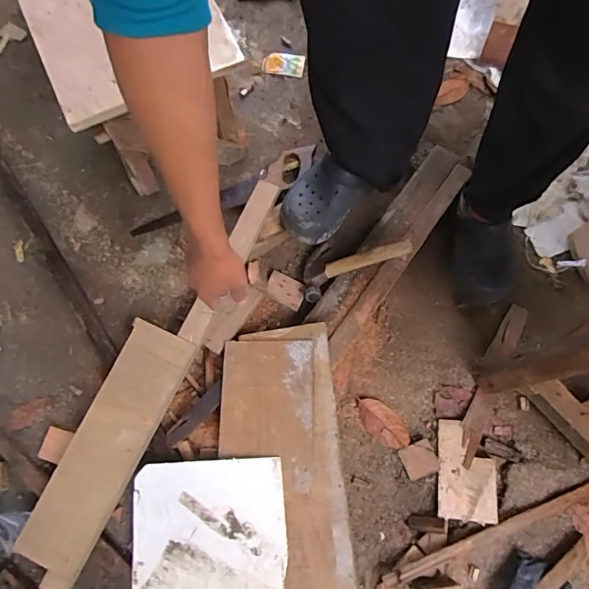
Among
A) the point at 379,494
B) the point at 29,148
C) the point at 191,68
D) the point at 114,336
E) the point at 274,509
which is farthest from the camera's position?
the point at 29,148

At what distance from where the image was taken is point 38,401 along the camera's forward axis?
83.1 cm

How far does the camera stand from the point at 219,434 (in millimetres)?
763

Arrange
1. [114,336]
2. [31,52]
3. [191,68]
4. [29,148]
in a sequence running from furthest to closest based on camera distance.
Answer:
[31,52] → [29,148] → [114,336] → [191,68]

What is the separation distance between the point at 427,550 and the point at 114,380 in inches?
24.94

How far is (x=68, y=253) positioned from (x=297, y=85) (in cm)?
64.3

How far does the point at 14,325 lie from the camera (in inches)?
34.40

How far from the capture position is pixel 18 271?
3.003 ft

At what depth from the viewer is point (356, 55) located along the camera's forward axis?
0.579 m

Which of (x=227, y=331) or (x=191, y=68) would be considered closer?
(x=191, y=68)

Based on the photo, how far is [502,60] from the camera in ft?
3.393

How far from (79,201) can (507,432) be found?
100.6cm

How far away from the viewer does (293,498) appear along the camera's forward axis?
2.323 ft

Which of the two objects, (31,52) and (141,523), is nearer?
(141,523)

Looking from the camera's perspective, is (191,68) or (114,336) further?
(114,336)

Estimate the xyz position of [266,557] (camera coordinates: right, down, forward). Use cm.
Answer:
(-4.5, 42.8, 67.8)

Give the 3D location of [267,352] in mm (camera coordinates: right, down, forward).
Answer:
(-49, 107, 796)

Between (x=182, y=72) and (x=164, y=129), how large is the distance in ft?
0.151

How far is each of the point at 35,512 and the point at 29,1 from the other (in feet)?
2.851

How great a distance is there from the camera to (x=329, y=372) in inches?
30.36

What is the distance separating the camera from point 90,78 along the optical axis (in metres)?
0.752

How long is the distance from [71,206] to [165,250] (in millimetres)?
241

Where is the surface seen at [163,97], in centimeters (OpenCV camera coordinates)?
(-10.3, -15.5, 36.1)
